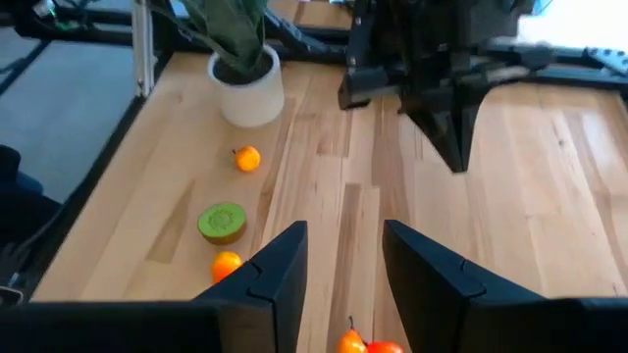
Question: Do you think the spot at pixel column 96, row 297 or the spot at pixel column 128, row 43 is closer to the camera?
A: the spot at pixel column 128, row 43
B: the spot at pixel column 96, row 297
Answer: B

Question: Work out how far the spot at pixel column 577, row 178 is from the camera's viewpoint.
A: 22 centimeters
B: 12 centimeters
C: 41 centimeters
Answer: C

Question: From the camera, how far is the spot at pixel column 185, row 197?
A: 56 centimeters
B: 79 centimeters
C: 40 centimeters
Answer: C

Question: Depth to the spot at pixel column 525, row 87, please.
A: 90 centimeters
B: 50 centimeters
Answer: B

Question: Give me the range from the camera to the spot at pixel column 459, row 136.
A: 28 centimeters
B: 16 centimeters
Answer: A

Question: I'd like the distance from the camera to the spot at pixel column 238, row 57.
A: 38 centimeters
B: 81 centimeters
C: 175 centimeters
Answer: A

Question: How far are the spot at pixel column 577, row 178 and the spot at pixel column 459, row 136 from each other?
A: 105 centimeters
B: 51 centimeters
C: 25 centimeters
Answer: C

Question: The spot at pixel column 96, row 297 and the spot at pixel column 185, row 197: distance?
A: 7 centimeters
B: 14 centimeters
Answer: B

